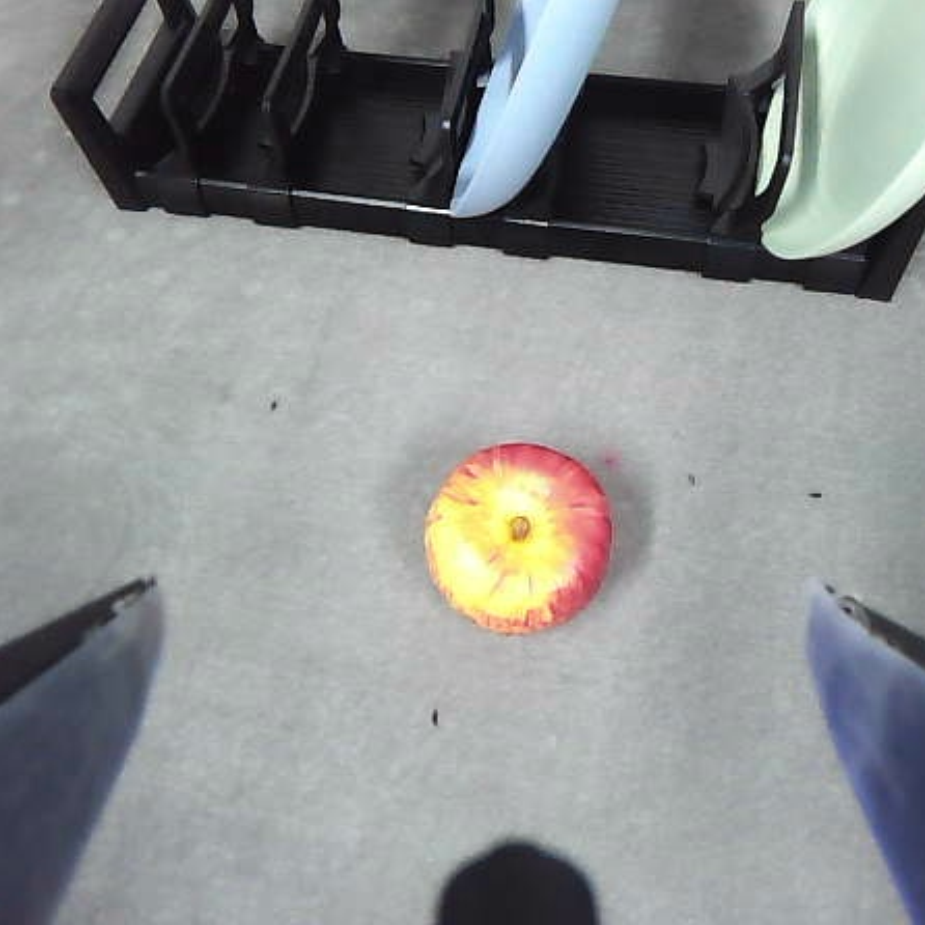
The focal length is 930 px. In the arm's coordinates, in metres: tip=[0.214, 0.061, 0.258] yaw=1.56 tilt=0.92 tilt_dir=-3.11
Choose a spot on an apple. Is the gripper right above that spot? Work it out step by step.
Apple: pixel (519, 540)
Spot straight below the gripper: (529, 845)
Offset right in the image ≈ -0.003 m
Offset up in the image ≈ 0.093 m
Image right, in the arm's axes = (cos(yaw), sin(yaw)) = (cos(1.56), sin(1.56)) = (0.011, 1.000)
Image up, in the arm's axes = (-sin(yaw), cos(yaw)) = (-1.000, 0.011)
Move = offset right × image right + offset up × image up = -0.003 × (0.011, 1.000) + 0.093 × (-1.000, 0.011) = (-0.093, -0.002) m
New position = tip + move = (0.214, 0.061) + (-0.093, -0.002) = (0.121, 0.059) m
Length of the move = √((-0.093)² + (-0.002)²) = 0.093 m
Lined up (within 0.02 m)? 0.093 ≥ 0.02, so no
